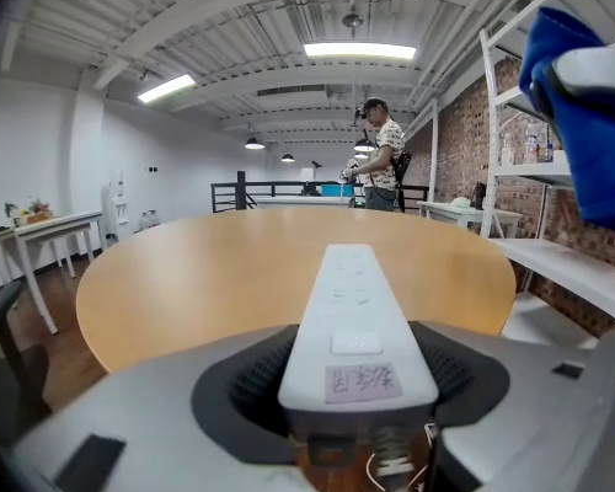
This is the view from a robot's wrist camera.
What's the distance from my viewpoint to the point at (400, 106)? 2.76 meters from the camera.
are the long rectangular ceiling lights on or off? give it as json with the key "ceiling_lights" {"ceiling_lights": "on"}
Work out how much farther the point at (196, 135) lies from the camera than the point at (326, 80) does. It's 1.20 meters farther away.
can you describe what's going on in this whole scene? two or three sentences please a gripper is holding a long white plastic bar with a cord and a handwritten label, in front of a round wooden table with nothing on it. behind the table, a person in a cap and a patterned shirt stands working at another surface. the room has white walls, an arched white ceiling and white shelves on the right, where something blue and fabric-like is also in view.
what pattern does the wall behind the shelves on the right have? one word brick
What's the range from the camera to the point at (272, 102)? Maybe 2.99 meters.
